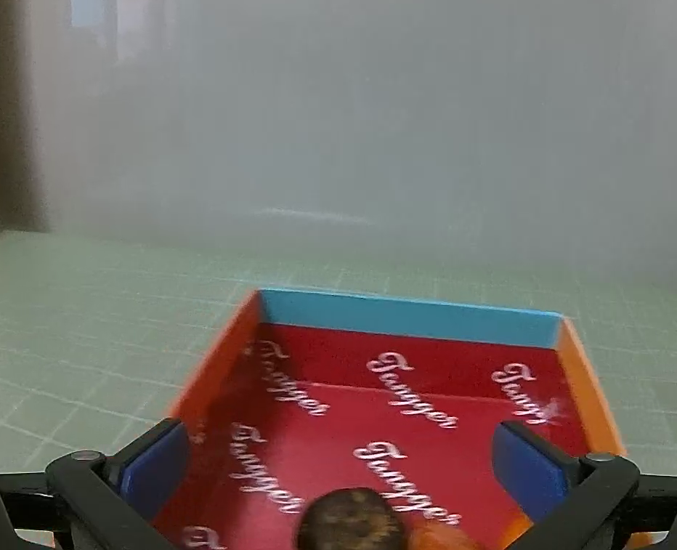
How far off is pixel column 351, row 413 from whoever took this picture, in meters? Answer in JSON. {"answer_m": 0.285}
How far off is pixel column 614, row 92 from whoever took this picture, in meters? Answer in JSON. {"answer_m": 0.401}
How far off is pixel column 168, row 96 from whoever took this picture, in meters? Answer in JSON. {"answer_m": 0.500}
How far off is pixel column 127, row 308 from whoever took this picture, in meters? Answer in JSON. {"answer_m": 0.389}
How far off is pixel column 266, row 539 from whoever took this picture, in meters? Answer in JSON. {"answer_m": 0.205}
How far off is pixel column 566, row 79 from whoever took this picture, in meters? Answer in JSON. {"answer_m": 0.409}
